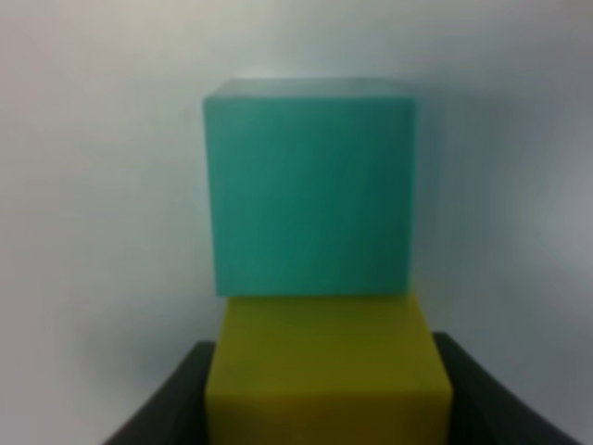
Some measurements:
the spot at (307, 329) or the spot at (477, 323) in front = the spot at (307, 329)
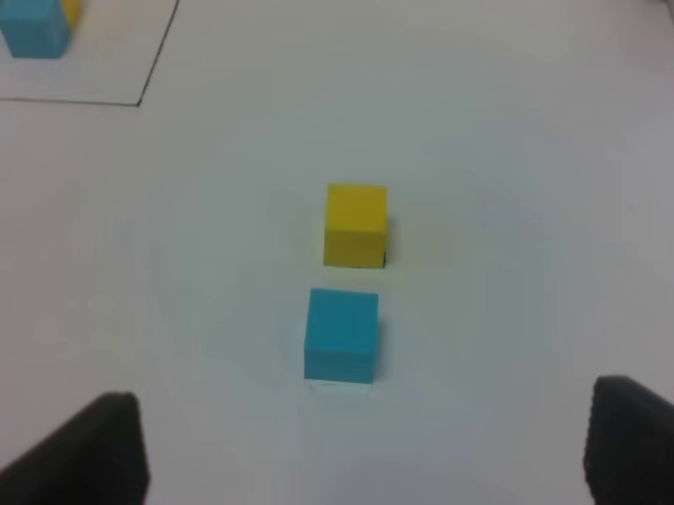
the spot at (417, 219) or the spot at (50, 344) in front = the spot at (50, 344)
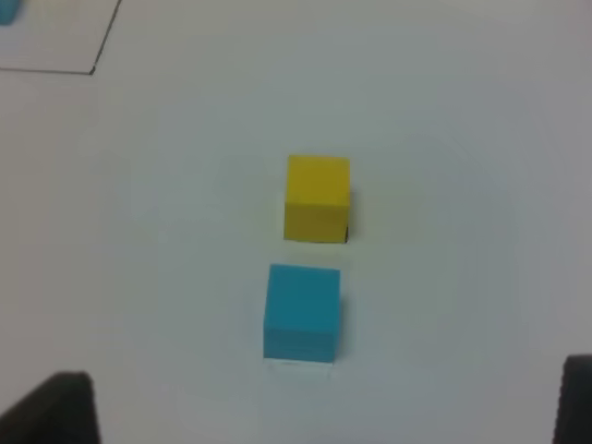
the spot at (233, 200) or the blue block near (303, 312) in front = the blue block near (303, 312)
